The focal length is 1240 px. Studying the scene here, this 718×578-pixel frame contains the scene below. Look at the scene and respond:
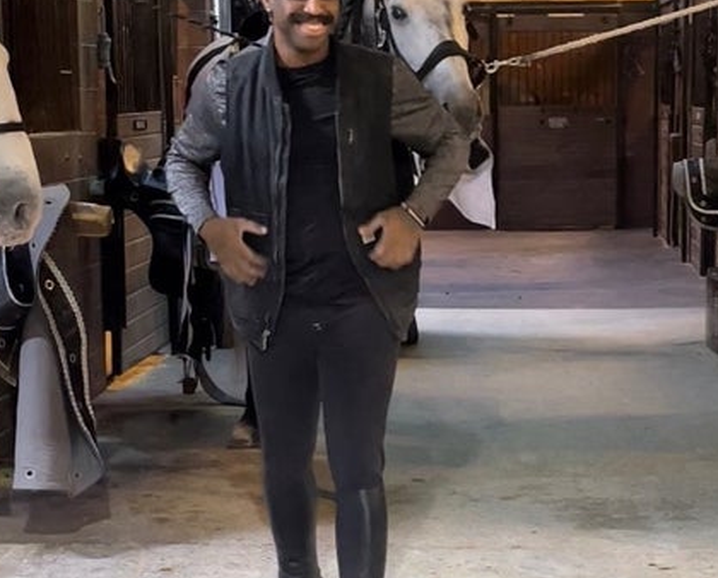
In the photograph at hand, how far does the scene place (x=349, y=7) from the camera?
3.78 m

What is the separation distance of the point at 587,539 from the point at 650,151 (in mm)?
9092

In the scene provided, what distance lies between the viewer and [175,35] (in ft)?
20.1

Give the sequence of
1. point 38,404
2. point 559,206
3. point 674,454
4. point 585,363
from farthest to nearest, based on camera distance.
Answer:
1. point 559,206
2. point 585,363
3. point 674,454
4. point 38,404

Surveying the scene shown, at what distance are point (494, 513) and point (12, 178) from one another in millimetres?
1815

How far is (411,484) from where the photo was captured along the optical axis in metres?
3.97

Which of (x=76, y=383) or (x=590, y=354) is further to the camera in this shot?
(x=590, y=354)

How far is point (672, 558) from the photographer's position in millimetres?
3268

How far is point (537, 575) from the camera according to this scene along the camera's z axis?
3.18 m

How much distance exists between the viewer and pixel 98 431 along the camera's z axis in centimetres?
468

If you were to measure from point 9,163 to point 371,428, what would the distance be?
925 millimetres

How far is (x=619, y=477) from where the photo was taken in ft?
13.1

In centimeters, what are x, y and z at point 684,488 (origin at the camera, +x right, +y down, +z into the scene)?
(102, 62, 387)

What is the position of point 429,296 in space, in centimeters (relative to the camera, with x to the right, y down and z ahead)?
(47, 5, 817)

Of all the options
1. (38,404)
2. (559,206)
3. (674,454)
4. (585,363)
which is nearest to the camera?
(38,404)

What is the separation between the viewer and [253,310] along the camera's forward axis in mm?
2427

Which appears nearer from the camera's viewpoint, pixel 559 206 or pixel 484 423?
pixel 484 423

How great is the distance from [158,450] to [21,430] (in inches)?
41.8

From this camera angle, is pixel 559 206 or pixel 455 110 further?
pixel 559 206

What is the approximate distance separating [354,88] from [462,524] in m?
1.65

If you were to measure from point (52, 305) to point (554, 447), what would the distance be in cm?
189

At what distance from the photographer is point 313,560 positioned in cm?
275

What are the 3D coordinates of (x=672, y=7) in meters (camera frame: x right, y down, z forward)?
(2.59, -2.32, 10.03)
